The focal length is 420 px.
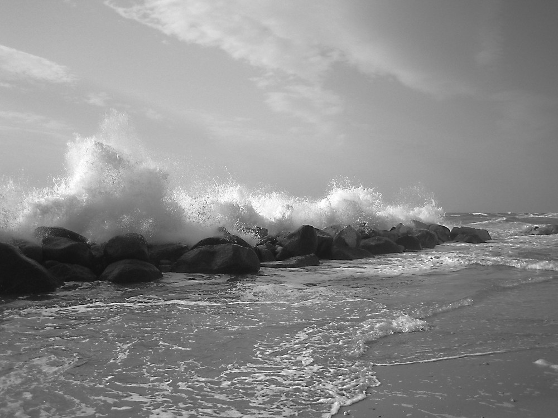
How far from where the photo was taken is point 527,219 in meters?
36.8

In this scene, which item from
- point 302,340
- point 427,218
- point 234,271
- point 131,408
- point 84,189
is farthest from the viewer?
point 427,218

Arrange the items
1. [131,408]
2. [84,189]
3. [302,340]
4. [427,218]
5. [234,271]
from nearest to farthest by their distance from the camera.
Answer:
[131,408]
[302,340]
[234,271]
[84,189]
[427,218]

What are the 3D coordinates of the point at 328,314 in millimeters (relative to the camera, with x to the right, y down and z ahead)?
(631, 1336, 5344)

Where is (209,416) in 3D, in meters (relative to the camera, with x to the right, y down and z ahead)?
(-0.45, 1.34, 2.73)

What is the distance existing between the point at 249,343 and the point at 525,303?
417 centimetres

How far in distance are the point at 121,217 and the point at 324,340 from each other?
7.16 m

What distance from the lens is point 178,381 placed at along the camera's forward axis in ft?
10.7

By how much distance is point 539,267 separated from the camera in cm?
955

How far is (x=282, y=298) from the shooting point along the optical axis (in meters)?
6.30

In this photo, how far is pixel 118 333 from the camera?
4.49m

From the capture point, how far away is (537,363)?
361 cm

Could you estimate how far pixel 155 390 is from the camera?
10.2 ft

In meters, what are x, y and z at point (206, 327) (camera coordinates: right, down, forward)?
(-0.80, 1.32, 4.70)

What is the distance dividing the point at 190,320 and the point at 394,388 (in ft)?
8.78

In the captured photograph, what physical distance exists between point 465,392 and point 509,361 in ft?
2.93

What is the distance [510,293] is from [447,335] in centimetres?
290

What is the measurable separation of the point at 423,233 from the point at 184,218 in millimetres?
9534

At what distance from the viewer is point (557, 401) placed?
9.52 feet

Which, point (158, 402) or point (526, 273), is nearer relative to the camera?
point (158, 402)

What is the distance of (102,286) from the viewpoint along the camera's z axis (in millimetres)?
7102

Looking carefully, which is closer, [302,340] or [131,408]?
[131,408]

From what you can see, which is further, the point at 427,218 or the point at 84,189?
the point at 427,218
